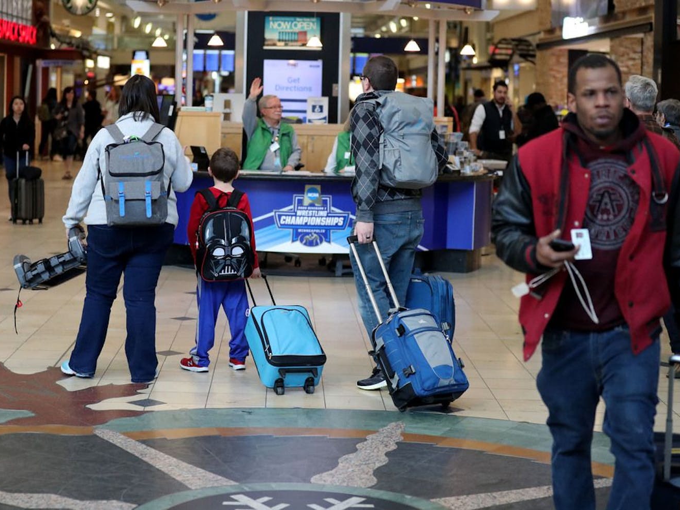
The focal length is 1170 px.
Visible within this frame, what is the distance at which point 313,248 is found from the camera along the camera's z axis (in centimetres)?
1045

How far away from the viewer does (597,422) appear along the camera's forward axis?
18.2ft

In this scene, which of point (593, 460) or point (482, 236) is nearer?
point (593, 460)

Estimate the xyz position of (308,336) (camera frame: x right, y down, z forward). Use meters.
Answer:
(-0.16, 0.42, 6.07)

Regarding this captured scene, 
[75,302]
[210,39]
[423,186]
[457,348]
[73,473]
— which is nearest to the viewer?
[73,473]

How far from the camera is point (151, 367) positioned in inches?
242

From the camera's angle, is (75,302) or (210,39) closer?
(75,302)

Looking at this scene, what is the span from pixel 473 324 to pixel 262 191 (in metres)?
2.94

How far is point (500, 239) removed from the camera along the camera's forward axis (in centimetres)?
331

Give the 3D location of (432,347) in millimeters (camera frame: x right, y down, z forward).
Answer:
(433, 436, 5493)

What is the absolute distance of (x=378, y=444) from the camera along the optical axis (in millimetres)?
5016

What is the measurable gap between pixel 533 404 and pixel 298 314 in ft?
4.34

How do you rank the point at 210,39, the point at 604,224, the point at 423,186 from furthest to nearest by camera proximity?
the point at 210,39 → the point at 423,186 → the point at 604,224

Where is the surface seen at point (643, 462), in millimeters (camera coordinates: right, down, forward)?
(819, 559, 3154)

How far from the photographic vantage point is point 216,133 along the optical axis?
38.0ft

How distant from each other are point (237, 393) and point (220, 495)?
1702mm

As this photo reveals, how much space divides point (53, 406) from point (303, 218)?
5.10 metres

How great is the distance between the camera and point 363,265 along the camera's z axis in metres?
5.86

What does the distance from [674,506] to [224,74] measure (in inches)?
1846

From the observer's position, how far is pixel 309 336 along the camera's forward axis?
6.07 meters

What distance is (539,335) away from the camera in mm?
3233

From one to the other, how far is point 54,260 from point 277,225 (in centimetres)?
442

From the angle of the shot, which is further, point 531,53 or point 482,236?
point 531,53
